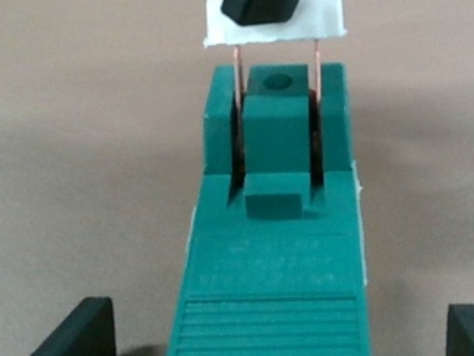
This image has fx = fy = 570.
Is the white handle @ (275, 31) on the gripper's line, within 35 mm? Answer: No
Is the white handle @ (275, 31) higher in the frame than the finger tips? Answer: Yes
